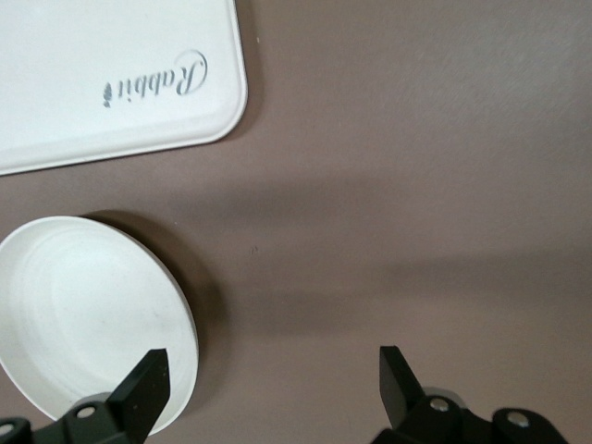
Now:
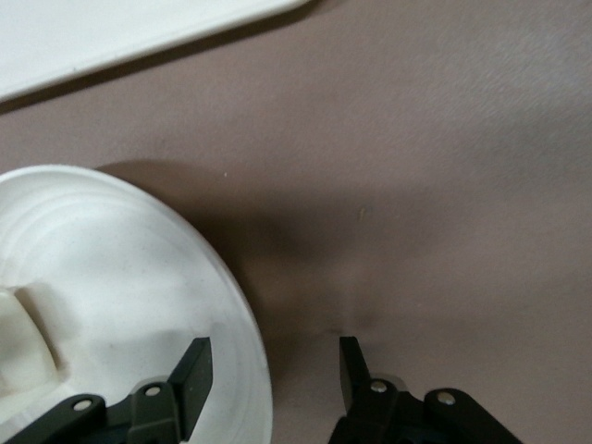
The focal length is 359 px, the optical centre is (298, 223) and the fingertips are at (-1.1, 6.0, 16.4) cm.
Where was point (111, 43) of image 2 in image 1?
[107, 144]
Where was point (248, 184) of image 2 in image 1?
[189, 229]
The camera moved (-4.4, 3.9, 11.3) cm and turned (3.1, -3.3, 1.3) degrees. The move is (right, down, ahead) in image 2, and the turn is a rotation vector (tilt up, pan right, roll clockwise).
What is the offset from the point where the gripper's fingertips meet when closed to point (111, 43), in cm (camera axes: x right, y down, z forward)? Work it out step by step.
In image 1: (107, 144)
Lens distortion: small
Without the rotation = (107, 144) rotated by (-3.1, 3.3, -1.3) degrees = (133, 170)
Disparity in y = 170 − 43 = 127 px
Pixels from centre = 170 − 223 = -53 px
Depth = (focal length × move down − pixels from centre × move ahead) ÷ disparity = (359 × 3.9 − (-53) × 11.3) ÷ 127 = (1400.1 − (-598.9)) ÷ 127 = 1999 ÷ 127 = 15.7 cm
Right of the camera ≈ -8.3 cm
Down from the camera ≈ -8.0 cm
Offset = (right, down, depth) − fingertips = (-8.3, -8.0, 15.7) − (-1.1, 6.0, 16.4) = (-7.2, -14.0, -0.7) cm
Would closing now pinch that exact spot? no
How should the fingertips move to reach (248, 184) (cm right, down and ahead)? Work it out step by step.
In image 1: (189, 229)
Lens distortion: small
Without the rotation = (189, 229) rotated by (-3.1, 3.3, -1.3) degrees = (211, 250)
Disparity in y = 250 − 184 = 66 px
Pixels from centre = 250 − 223 = 27 px
Depth = (focal length × move down − pixels from centre × move ahead) ÷ disparity = (359 × 3.9 − 27 × 11.3) ÷ 66 = (1400.1 − 305.1) ÷ 66 = 1095 ÷ 66 = 16.6 cm
Right of the camera = (x − centre x) × depth ÷ focal length = (248 − 298) × 16.6 ÷ 359 = -2.3 cm
Down from the camera = (y − centre y) × depth ÷ focal length = (184 − 223) × 16.6 ÷ 359 = -1.8 cm
Offset = (right, down, depth) − fingertips = (-2.3, -1.8, 16.6) − (-1.1, 6.0, 16.4) = (-1.2, -7.8, 0.2) cm
Would closing now pinch that exact spot? no
